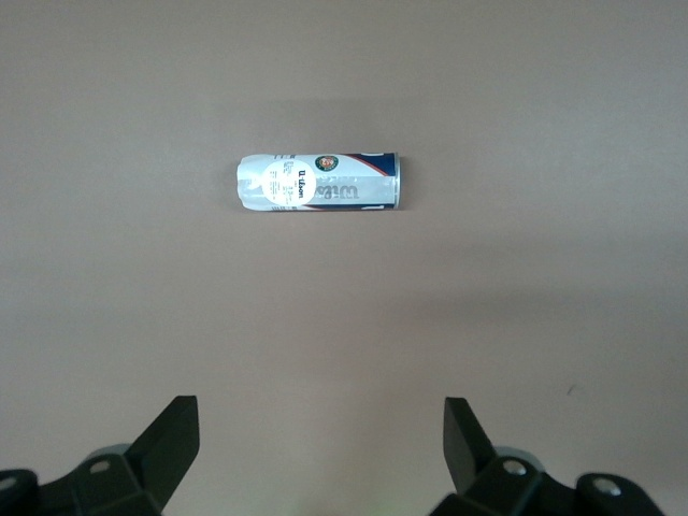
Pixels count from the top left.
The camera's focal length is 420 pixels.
150 millimeters: is the can at [273, 182] wider than that? Yes or no?
No.

In the real world, how long is the can at [273, 182]? In mm, please.
207 millimeters.

How far away from the viewer does the can at [273, 182] sit? In mm, please.
532 millimeters.

